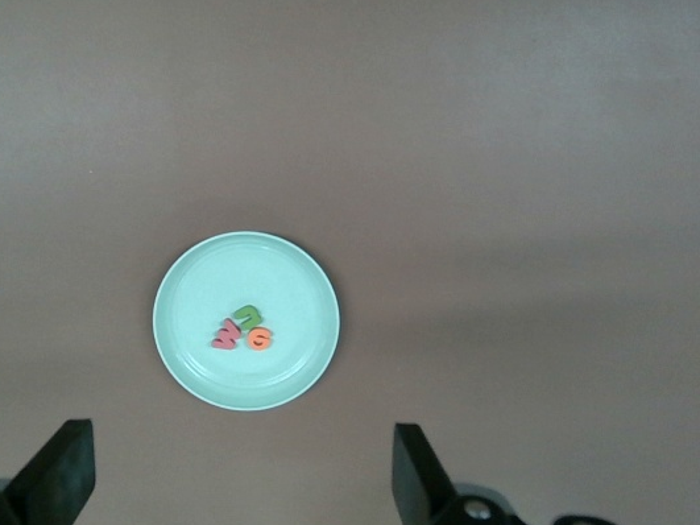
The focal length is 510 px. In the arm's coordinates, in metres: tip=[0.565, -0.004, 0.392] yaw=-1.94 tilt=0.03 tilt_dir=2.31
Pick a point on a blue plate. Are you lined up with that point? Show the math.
Blue plate: pixel (239, 269)
Where the gripper would land: (272, 253)
Offset right in the picture ≈ -0.036 m
Offset up in the picture ≈ -0.018 m
Picture right, in the arm's axes = (cos(yaw), sin(yaw)) = (cos(-1.94), sin(-1.94)) = (-0.361, -0.933)
Picture up, in the arm's axes = (-sin(yaw), cos(yaw)) = (0.933, -0.361)
Move = offset right × picture right + offset up × picture up = -0.036 × (-0.361, -0.933) + (-0.018) × (0.933, -0.361) = (-0.004, 0.040) m
Target = tip + move = (0.565, -0.004) + (-0.004, 0.040) = (0.561, 0.036) m
Distance to move = √((-0.004)² + 0.040²) = 0.040 m
Lined up (within 0.02 m)? 0.040 ≥ 0.02, so no
